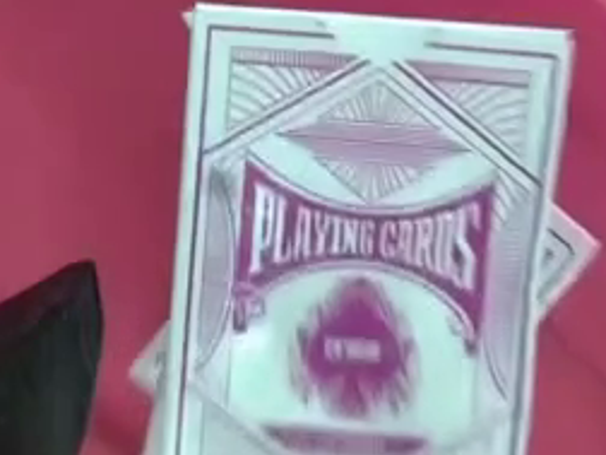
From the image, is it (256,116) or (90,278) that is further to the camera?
(256,116)

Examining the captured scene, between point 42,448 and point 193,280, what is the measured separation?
54mm

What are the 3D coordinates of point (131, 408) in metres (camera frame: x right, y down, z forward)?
(-0.044, 0.046, 0.204)

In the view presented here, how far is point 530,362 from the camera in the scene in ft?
0.46

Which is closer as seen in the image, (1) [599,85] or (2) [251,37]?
(2) [251,37]

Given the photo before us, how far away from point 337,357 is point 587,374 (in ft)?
0.30

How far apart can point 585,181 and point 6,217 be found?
14.5cm

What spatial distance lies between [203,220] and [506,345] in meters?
0.06

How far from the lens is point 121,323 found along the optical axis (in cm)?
20.1

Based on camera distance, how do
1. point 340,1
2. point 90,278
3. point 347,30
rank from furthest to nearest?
point 340,1, point 347,30, point 90,278

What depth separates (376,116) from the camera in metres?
0.13

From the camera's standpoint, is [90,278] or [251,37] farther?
[251,37]

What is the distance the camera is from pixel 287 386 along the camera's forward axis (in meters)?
0.14

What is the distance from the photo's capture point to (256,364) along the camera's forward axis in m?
0.14

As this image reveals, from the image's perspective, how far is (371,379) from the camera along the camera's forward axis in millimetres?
140

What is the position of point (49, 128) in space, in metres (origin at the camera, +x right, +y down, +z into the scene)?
(-0.063, -0.025, 0.194)

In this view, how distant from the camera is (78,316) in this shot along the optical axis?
9.6 centimetres

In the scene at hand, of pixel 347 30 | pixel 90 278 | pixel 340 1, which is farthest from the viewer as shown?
pixel 340 1

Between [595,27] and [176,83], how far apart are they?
103 millimetres

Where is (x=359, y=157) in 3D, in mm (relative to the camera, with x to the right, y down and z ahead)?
(10, -12, 135)

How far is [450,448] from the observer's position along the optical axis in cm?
14.2

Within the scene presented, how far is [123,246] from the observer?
198 millimetres

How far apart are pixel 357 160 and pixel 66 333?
6.1cm
